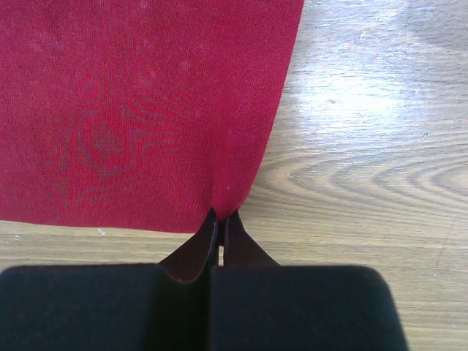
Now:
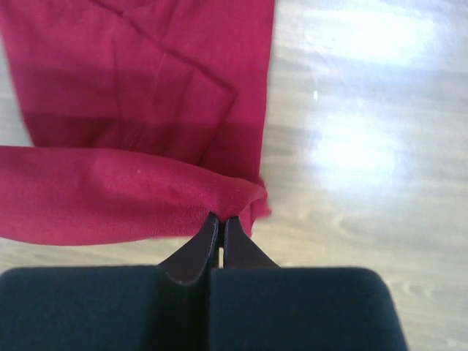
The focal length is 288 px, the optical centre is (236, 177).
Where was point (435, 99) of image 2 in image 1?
out of view
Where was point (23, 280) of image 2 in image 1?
on the gripper
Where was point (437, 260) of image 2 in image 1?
out of view
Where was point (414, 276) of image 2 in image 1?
out of view
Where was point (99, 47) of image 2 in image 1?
out of view
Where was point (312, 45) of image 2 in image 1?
out of view
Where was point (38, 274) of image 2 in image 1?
on the gripper
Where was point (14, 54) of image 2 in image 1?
out of view
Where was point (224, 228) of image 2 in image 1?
on the gripper
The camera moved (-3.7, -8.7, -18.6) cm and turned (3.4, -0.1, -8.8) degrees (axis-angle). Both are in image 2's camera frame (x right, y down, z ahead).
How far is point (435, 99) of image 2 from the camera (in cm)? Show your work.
In image 1: out of view, so can't triangulate
Depth ≈ 22.5 cm
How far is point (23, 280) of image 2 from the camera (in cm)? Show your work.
In image 1: it moves with the camera, so can't triangulate
Depth ≈ 3.3 cm
